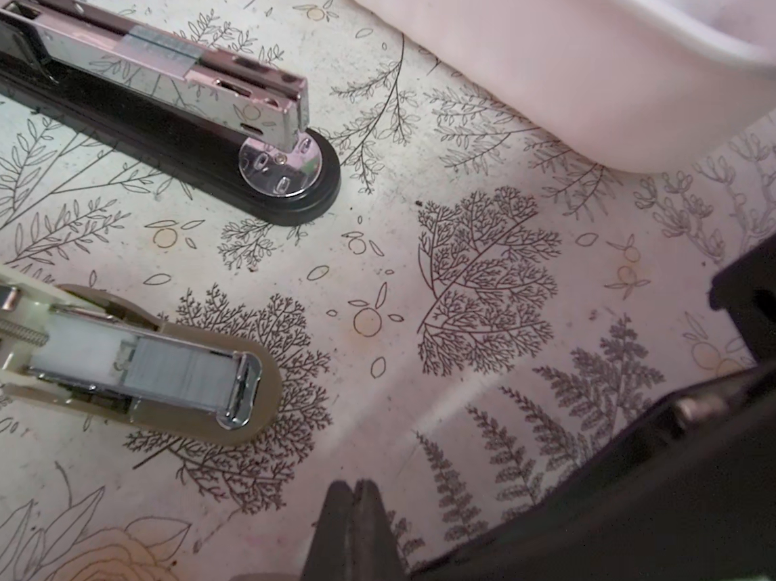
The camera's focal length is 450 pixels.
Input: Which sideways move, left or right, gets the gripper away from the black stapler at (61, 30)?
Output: right
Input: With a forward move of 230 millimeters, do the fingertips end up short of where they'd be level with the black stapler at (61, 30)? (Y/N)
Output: N
